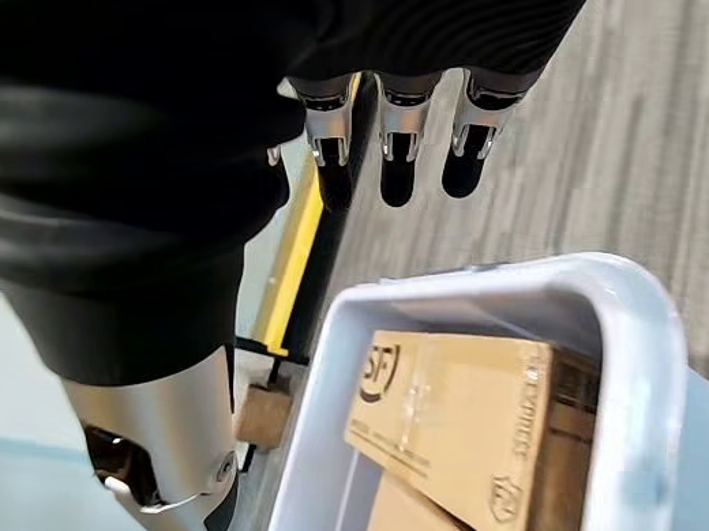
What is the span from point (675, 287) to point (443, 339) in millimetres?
420

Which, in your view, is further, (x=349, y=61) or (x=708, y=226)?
(x=708, y=226)

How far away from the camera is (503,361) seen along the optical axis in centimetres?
31.2

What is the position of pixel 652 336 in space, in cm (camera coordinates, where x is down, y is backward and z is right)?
(3.2, -19.1, 13.5)

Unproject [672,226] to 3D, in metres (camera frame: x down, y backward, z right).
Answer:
(-0.056, -0.617, 0.462)

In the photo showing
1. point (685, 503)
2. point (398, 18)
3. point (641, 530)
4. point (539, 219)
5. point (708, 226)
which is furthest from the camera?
point (539, 219)

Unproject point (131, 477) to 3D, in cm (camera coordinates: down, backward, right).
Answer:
(3.9, -8.0, -4.1)

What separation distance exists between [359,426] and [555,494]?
0.233m

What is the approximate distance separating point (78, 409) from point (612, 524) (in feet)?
0.681

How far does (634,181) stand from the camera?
690 mm

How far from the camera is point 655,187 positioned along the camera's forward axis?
0.657 meters

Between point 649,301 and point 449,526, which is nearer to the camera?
point 649,301

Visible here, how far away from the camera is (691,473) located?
0.805 feet

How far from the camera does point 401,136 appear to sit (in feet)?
0.526

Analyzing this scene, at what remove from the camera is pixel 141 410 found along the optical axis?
0.235 feet

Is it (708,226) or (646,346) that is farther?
(708,226)

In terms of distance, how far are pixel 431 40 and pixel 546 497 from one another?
28.1 cm

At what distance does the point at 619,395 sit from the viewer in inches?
7.48

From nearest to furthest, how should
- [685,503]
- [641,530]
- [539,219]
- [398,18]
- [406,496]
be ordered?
1. [398,18]
2. [641,530]
3. [685,503]
4. [406,496]
5. [539,219]

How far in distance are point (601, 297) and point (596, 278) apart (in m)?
0.012

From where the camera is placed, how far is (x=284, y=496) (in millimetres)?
490

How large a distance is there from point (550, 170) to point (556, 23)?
854 millimetres

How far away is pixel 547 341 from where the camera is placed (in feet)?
1.020
